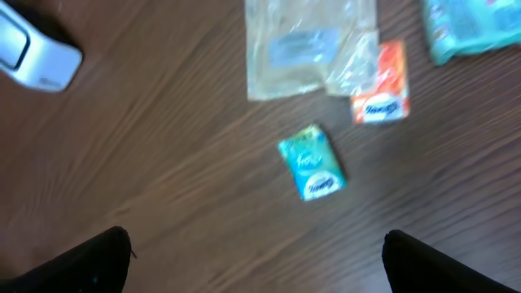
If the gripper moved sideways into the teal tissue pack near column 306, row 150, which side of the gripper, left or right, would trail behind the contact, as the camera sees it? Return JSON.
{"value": "left"}
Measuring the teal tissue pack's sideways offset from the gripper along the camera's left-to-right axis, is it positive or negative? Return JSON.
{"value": "positive"}
